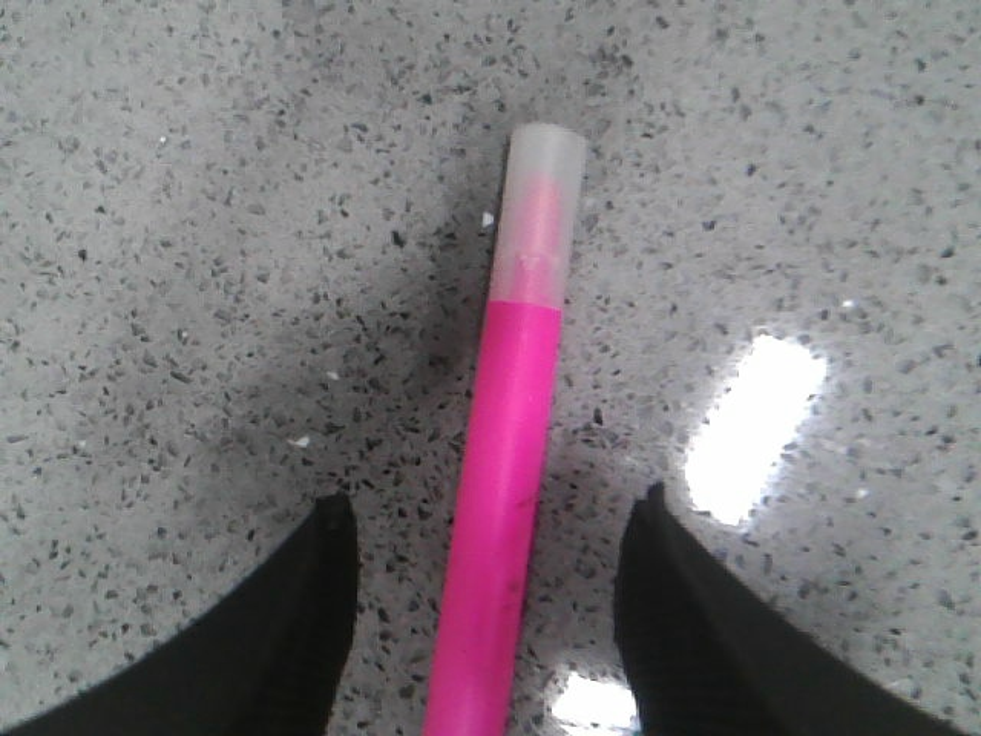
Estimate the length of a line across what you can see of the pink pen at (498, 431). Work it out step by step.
Physical size ~ 1.5 cm
Opposite edges: (469, 427), (544, 438)
Size in the image = sqrt((544 - 469)**2 + (438 - 427)**2) = 76 px
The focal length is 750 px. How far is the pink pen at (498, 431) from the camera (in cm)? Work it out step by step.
Distance = focal length * physical size / size in the image = 750 * 1.5 / 76 = 14.8 cm
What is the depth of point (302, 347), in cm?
16.6
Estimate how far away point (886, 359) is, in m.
0.154
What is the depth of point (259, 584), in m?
0.085
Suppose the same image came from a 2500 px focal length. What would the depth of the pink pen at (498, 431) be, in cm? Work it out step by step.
Distance = focal length * physical size / size in the image = 2500 * 1.5 / 76 = 49.3 cm
